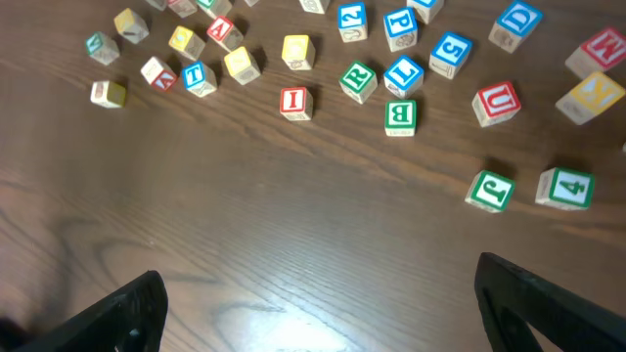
Quick question: if the gripper goes left, does it move toward the yellow block at 599,92? Yes or no?
no

As pictured, is the yellow-topped cube at 298,49 to the left or the right of the gripper fingers?
left

Down or up — which way should the gripper shift in the frame to retreat from the yellow-topped cube at 298,49?
down

Should the gripper move up or down in the image if it needs to get away from the yellow block at 599,92?
down

